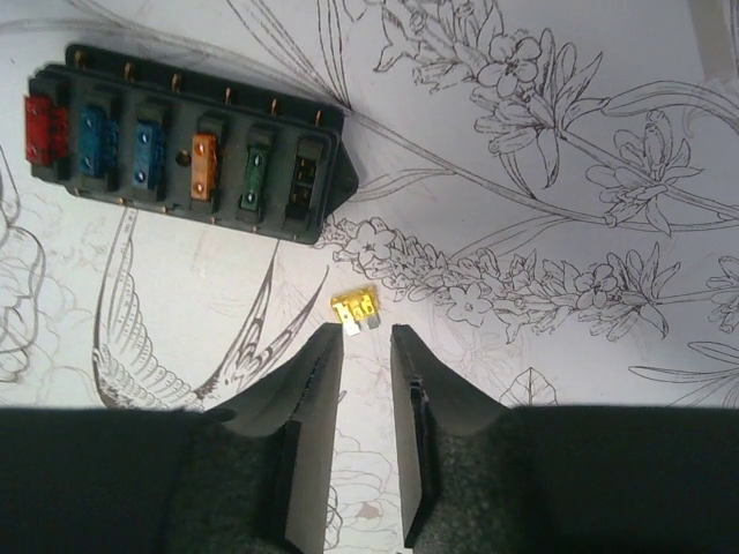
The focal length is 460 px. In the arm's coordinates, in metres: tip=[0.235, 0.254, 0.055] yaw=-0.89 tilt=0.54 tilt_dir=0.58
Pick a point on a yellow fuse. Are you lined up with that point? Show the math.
Yellow fuse: pixel (358, 306)
Where the gripper would land: (353, 285)
Gap right in the picture ≈ 0.002 m
Gap up in the picture ≈ -0.010 m
Picture right, in the arm's axes = (cos(yaw), sin(yaw)) = (cos(-0.89), sin(-0.89)) = (0.629, -0.777)
Picture up, in the arm's axes = (-sin(yaw), cos(yaw)) = (0.777, 0.629)
Move = gap right × picture right + gap up × picture up = 0.002 × (0.629, -0.777) + (-0.010) × (0.777, 0.629) = (-0.007, -0.008) m
Target = tip + move = (0.235, 0.254) + (-0.007, -0.008) = (0.228, 0.246) m
Distance to move = √((-0.007)² + (-0.008)²) = 0.011 m
Lined up (within 0.02 m)? 0.011 < 0.02, so yes
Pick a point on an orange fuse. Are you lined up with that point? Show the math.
Orange fuse: pixel (203, 143)
Where the gripper would land: (353, 285)
Gap right in the picture ≈ -0.044 m
Gap up in the picture ≈ 0.060 m
Picture right, in the arm's axes = (cos(yaw), sin(yaw)) = (cos(-0.89), sin(-0.89)) = (0.629, -0.777)
Picture up, in the arm's axes = (-sin(yaw), cos(yaw)) = (0.777, 0.629)
Move = gap right × picture right + gap up × picture up = -0.044 × (0.629, -0.777) + 0.060 × (0.777, 0.629) = (0.019, 0.072) m
Target = tip + move = (0.235, 0.254) + (0.019, 0.072) = (0.254, 0.326) m
Distance to move = √(0.019² + 0.072²) = 0.074 m
Lined up (within 0.02 m)? 0.074 ≥ 0.02, so no
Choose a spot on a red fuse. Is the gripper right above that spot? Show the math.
Red fuse: pixel (47, 132)
Where the gripper would land: (353, 285)
Gap right in the picture ≈ -0.090 m
Gap up in the picture ≈ 0.064 m
Picture right, in the arm's axes = (cos(yaw), sin(yaw)) = (cos(-0.89), sin(-0.89)) = (0.629, -0.777)
Picture up, in the arm's axes = (-sin(yaw), cos(yaw)) = (0.777, 0.629)
Move = gap right × picture right + gap up × picture up = -0.090 × (0.629, -0.777) + 0.064 × (0.777, 0.629) = (-0.007, 0.110) m
Target = tip + move = (0.235, 0.254) + (-0.007, 0.110) = (0.228, 0.364) m
Distance to move = √((-0.007)² + 0.110²) = 0.110 m
Lined up (within 0.02 m)? 0.110 ≥ 0.02, so no
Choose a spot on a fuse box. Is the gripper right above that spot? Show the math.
Fuse box: pixel (134, 132)
Where the gripper would land: (353, 285)
Gap right in the picture ≈ -0.067 m
Gap up in the picture ≈ 0.063 m
Picture right, in the arm's axes = (cos(yaw), sin(yaw)) = (cos(-0.89), sin(-0.89)) = (0.629, -0.777)
Picture up, in the arm's axes = (-sin(yaw), cos(yaw)) = (0.777, 0.629)
Move = gap right × picture right + gap up × picture up = -0.067 × (0.629, -0.777) + 0.063 × (0.777, 0.629) = (0.007, 0.092) m
Target = tip + move = (0.235, 0.254) + (0.007, 0.092) = (0.242, 0.346) m
Distance to move = √(0.007² + 0.092²) = 0.092 m
Lined up (within 0.02 m)? 0.092 ≥ 0.02, so no
